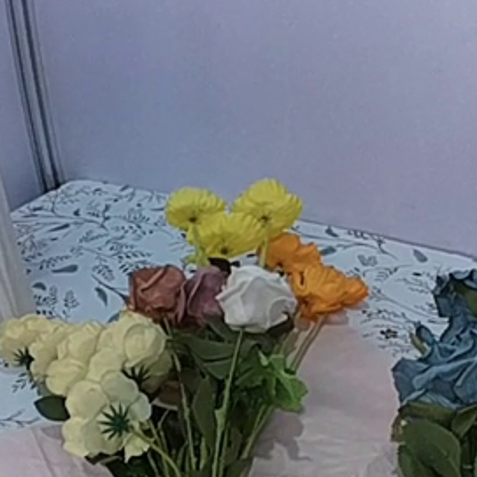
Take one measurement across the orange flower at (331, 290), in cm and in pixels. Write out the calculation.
Actual size ≈ 4.1 cm
Endpoints: (322, 265), (338, 310)
Apparent size = √((338 − 322)² + (310 − 265)²) = 48 px
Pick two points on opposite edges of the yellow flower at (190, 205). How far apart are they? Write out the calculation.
Actual size ≈ 4.4 cm
Endpoints: (166, 219), (213, 194)
Apparent size = √((213 − 166)² + (219 − 194)²) = 53 px
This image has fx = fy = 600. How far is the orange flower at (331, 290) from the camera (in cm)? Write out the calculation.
Depth = focal length × actual size ÷ apparent size = 600 × 4.1 ÷ 48 = 51.2 cm
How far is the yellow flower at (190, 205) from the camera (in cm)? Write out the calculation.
Depth = focal length × actual size ÷ apparent size = 600 × 4.4 ÷ 53 = 49.8 cm
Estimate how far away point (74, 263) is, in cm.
63.7
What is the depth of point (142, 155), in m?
0.780
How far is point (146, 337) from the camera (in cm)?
36.8
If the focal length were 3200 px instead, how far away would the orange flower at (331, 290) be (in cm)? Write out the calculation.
Depth = focal length × actual size ÷ apparent size = 3200 × 4.1 ÷ 48 = 273.3 cm
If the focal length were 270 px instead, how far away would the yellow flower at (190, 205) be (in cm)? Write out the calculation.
Depth = focal length × actual size ÷ apparent size = 270 × 4.4 ÷ 53 = 22.4 cm
